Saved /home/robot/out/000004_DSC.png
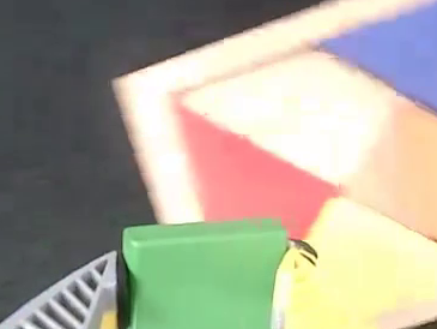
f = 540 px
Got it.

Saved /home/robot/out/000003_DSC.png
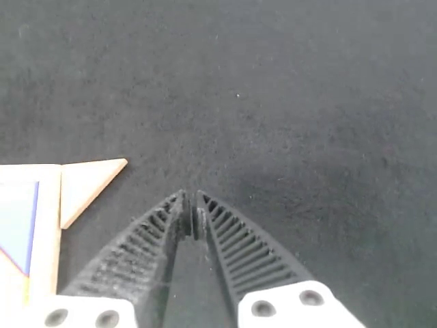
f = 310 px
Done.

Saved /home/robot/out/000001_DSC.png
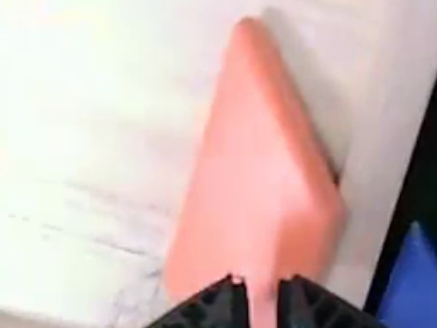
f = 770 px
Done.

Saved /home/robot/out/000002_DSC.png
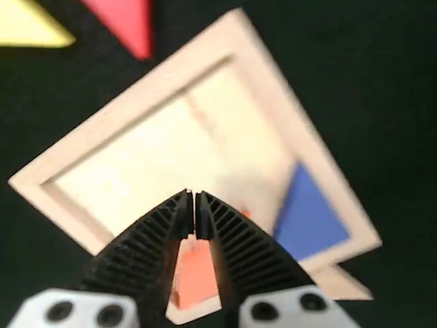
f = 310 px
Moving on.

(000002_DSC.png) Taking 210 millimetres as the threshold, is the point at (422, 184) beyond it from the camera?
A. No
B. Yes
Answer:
A
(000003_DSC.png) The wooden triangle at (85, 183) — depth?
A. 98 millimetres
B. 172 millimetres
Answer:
B
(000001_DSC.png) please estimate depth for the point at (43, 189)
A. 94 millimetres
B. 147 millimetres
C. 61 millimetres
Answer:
B
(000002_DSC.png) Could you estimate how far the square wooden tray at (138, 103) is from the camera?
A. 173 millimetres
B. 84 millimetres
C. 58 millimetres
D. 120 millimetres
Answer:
D
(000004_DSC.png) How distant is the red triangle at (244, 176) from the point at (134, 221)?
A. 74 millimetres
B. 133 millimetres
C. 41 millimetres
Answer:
C
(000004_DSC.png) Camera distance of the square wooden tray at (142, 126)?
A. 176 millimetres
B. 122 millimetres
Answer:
A
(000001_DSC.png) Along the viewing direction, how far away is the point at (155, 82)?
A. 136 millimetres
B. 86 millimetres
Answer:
A
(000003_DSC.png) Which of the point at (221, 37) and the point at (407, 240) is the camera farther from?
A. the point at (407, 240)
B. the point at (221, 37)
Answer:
B
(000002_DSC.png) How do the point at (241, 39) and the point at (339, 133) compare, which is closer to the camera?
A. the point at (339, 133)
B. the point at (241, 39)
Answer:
B
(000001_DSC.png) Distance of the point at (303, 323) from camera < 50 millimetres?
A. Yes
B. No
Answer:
B
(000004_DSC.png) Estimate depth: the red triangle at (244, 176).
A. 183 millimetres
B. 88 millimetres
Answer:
A
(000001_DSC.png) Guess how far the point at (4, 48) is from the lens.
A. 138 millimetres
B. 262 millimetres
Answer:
A
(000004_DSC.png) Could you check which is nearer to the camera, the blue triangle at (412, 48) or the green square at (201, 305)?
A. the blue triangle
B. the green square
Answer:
B
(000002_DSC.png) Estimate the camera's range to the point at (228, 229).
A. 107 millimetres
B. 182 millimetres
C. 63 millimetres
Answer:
A
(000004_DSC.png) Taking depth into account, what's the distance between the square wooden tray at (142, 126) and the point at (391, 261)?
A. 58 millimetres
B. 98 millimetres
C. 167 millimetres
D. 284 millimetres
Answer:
B
